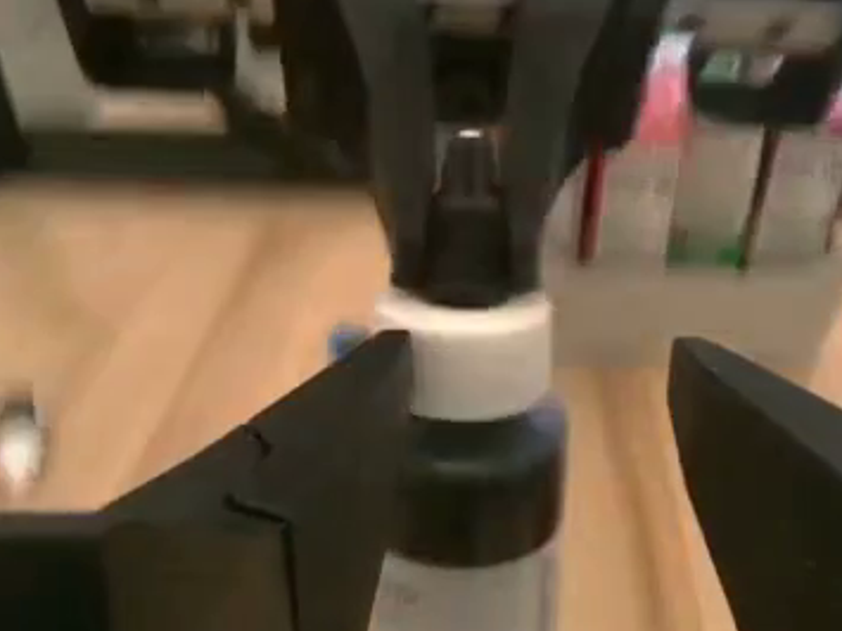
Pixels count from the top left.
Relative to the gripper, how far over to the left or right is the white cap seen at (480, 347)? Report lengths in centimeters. 1.1 left
